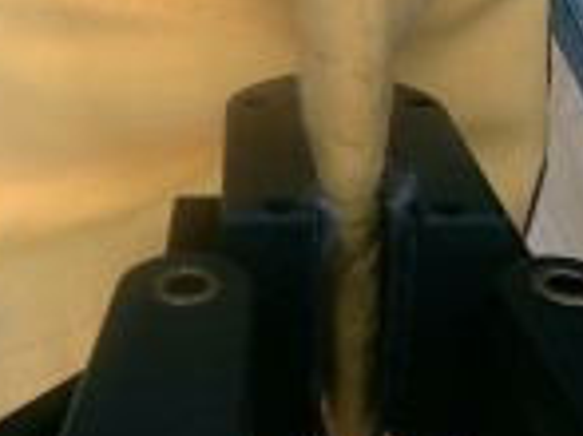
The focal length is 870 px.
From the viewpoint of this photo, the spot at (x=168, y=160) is 14.4 cm away.
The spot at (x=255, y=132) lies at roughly 9.5 cm from the camera.
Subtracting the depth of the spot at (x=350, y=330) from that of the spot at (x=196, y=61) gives 4.3 cm.
